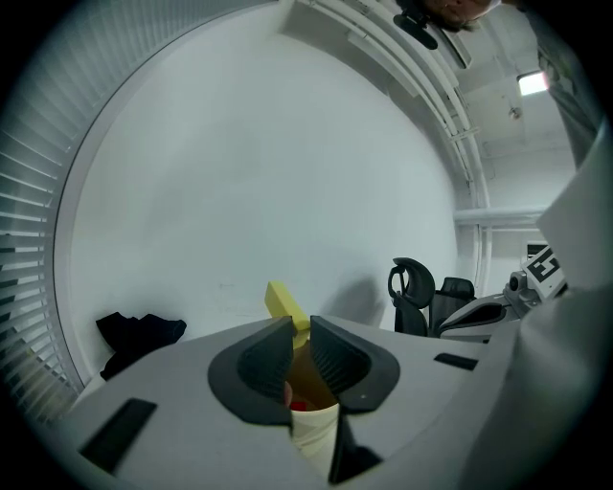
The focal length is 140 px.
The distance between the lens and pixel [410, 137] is 1014 millimeters.
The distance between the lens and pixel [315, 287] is 566 millimeters.
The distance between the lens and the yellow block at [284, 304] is 124 millimeters.
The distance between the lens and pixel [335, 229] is 604 millimeters.
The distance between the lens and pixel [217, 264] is 415 millimeters.
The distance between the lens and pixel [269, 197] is 483 millimeters.
